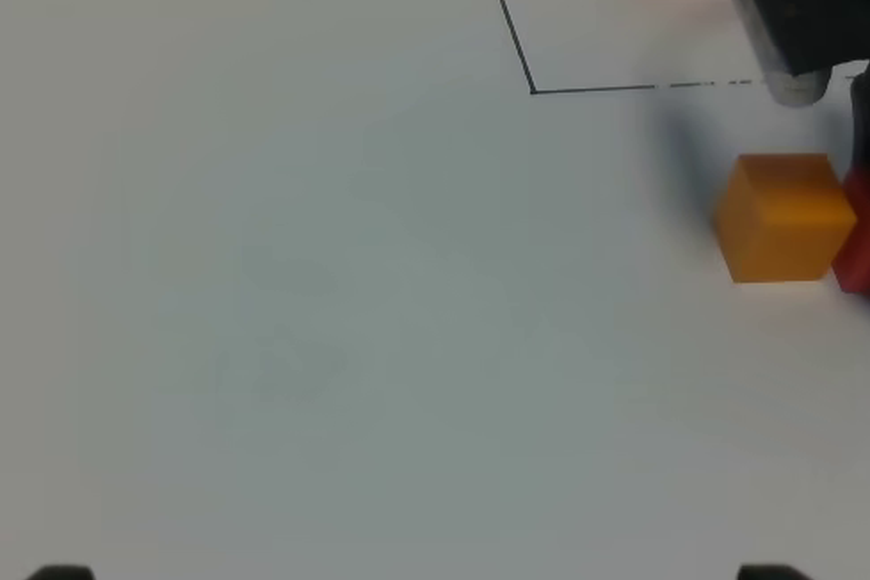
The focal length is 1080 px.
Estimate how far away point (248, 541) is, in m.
0.388
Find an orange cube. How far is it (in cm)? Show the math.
Pixel: (783, 219)
Endpoints: (716, 218), (854, 218)
Size in pixels = 854 - 716 = 138 px
Real size ≈ 5.9 cm
Depth = focal length × real size / size in pixels = 1080 × 5.9 / 138 = 46.2 cm
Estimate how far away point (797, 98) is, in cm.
41.2
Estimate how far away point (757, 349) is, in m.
0.461
